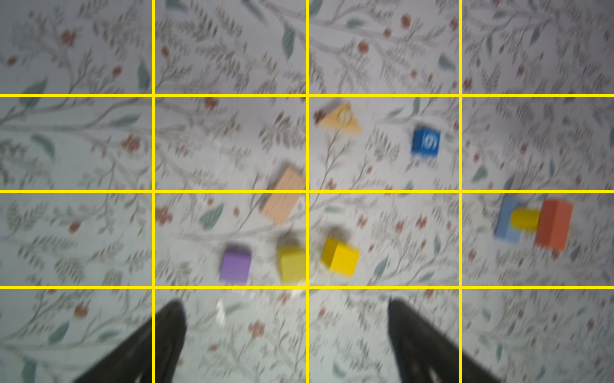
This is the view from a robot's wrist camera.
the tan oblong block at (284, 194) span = 5.9 cm.
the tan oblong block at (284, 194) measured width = 3.1 cm.
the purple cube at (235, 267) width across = 2.9 cm.
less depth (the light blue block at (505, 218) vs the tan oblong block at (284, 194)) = The tan oblong block.
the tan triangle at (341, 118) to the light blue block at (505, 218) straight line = 30.1 cm.
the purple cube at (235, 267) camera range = 23.5 cm.
